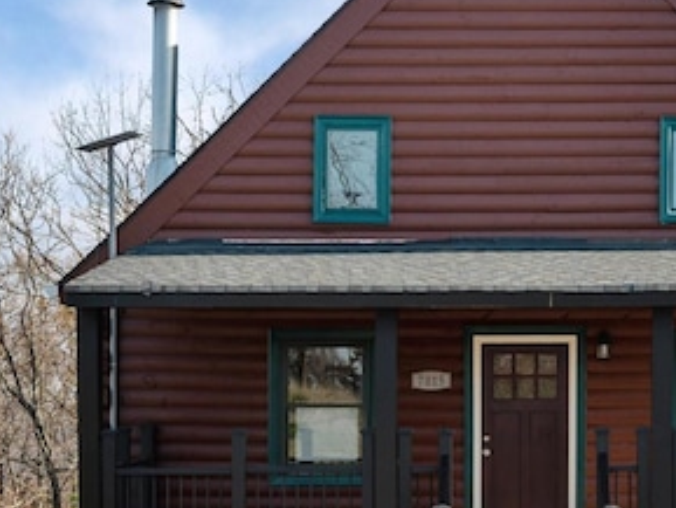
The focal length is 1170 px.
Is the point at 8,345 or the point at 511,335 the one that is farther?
the point at 8,345

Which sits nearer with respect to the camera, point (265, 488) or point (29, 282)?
point (265, 488)

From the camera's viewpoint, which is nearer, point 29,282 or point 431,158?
point 431,158

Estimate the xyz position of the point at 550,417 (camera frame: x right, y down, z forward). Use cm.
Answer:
(230, 177, 1249)

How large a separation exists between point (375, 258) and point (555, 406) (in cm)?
257

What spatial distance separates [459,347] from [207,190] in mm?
3204

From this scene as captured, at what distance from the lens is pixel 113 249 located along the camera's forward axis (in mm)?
12543

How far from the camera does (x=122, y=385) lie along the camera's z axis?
13228 mm

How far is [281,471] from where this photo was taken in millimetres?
11119

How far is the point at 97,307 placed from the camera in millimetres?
11313

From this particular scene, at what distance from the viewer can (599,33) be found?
41.3 feet

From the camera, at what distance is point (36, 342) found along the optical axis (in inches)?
1064

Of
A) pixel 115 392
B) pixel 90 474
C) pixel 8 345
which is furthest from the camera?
pixel 8 345

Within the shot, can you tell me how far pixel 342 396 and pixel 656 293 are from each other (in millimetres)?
3802

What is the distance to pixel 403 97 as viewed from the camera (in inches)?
504

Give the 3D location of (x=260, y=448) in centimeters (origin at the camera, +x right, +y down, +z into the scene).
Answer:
(-82, 209, 1281)

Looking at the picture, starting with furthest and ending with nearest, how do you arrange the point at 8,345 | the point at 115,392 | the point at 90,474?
1. the point at 8,345
2. the point at 115,392
3. the point at 90,474

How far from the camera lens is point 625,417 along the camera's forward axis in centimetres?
1233

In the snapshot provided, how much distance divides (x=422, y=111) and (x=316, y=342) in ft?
9.05

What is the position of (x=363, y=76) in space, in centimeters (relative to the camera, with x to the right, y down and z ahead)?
(29, -193, 1283)

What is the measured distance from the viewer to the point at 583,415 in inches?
487

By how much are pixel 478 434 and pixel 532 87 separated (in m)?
3.81

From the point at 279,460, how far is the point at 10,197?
1736cm
